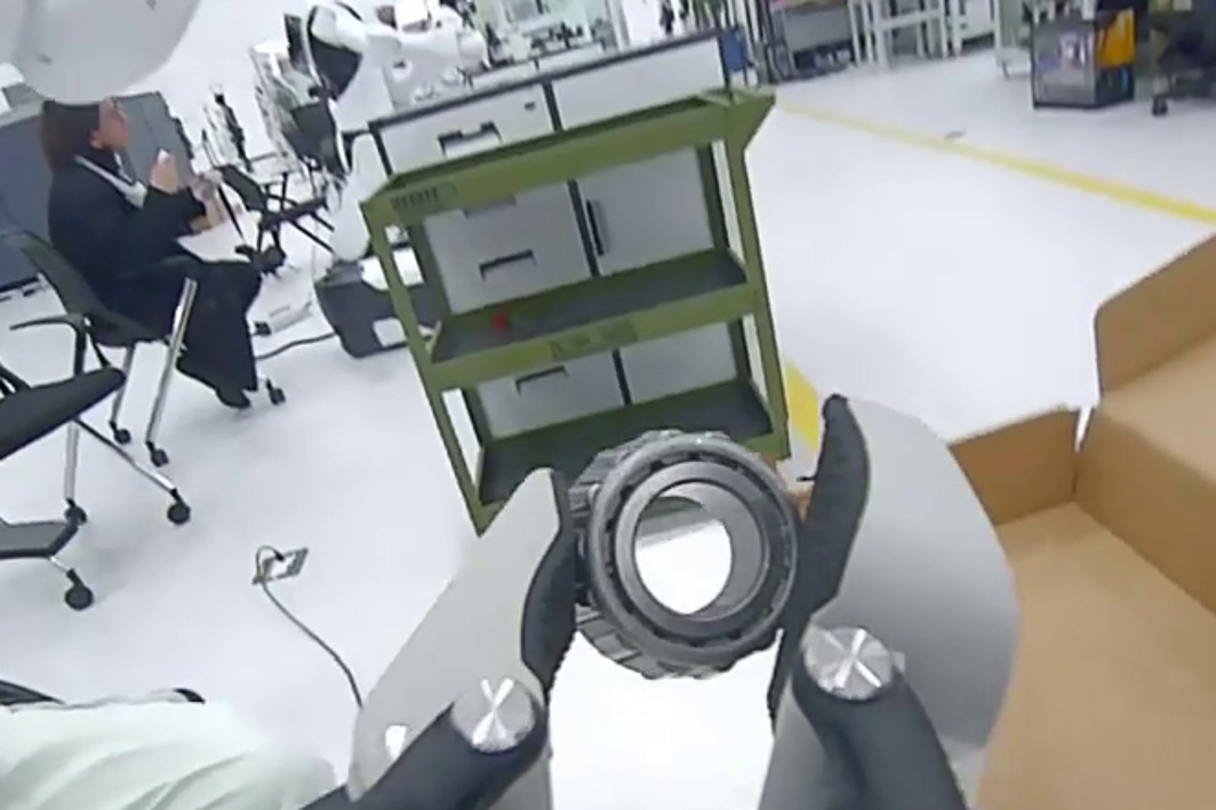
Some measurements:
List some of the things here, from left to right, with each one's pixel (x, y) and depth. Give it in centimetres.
1. black office chair: [103, 336], 261.9 cm
2. green tool cart: [593, 286], 179.3 cm

